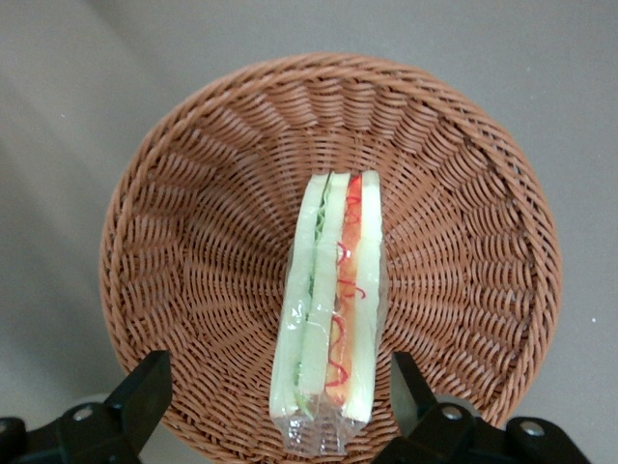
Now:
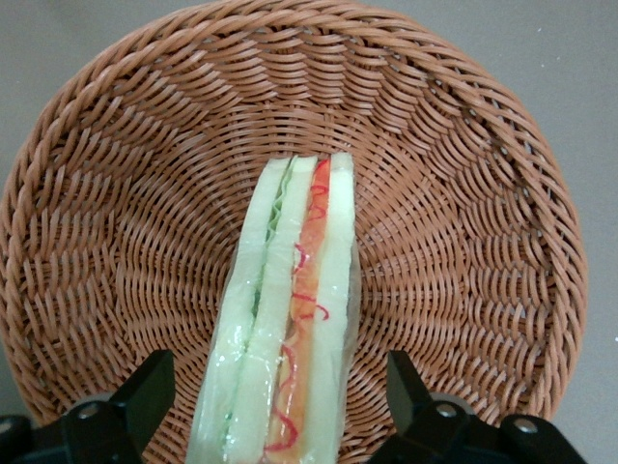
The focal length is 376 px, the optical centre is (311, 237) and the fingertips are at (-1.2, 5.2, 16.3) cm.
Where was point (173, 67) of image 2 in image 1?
[241, 106]
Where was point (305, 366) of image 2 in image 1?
[351, 329]
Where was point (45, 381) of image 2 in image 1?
[136, 349]
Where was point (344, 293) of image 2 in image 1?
[376, 279]
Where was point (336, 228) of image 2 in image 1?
[368, 231]
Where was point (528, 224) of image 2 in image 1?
[516, 227]
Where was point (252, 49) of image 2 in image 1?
[302, 92]
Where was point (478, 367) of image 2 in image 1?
[478, 341]
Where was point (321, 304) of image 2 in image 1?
[359, 286]
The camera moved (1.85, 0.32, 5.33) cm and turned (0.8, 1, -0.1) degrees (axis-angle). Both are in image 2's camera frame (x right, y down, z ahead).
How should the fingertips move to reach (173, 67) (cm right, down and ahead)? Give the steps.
Same point in image 1: (241, 106)
Lens distortion: small
With the camera's turn undone = (241, 106) rotated by (-0.8, -1, 0.1) degrees = (235, 111)
Disparity in x = 235 - 173 = 62 px
Pixels from centre = 235 - 311 = -76 px
Depth = (focal length * move right - pixels from centre * move ahead) / disparity = (376 * 1.85 - (-76) * 5.33) / 62 = (695.6 - (-405.08)) / 62 = 1100.68 / 62 = 17.8 cm
Right of the camera = (x - centre x) * depth / focal length = (173 - 311) * 17.8 / 376 = -6.5 cm
Down from the camera = (y - centre y) * depth / focal length = (67 - 237) * 17.8 / 376 = -8.0 cm
From the fingertips = (right, down, depth) - fingertips = (-6.5, -8.0, 17.8) - (-1.2, 5.2, 16.3) = (-5.3, -13.2, 1.5) cm
Is that point where the fingertips would close? no
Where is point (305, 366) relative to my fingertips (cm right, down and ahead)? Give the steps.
Same point in image 1: (351, 329)
Lens distortion: small
With the camera's turn undone = (351, 329) rotated by (-0.8, -1, 0.1) degrees = (344, 334)
Disparity in x = 344 - 305 = 39 px
Pixels from centre = 344 - 311 = 33 px
Depth = (focal length * move right - pixels from centre * move ahead) / disparity = (376 * 1.85 - 33 * 5.33) / 39 = (695.6 - 175.89) / 39 = 519.71 / 39 = 13.3 cm
Right of the camera = (x - centre x) * depth / focal length = (305 - 311) * 13.3 / 376 = -0.2 cm
Down from the camera = (y - centre y) * depth / focal length = (366 - 237) * 13.3 / 376 = 4.6 cm
From the fingertips = (right, down, depth) - fingertips = (-0.2, 4.6, 13.3) - (-1.2, 5.2, 16.3) = (1.0, -0.6, -3.0) cm
Is that point where the fingertips would close? maybe
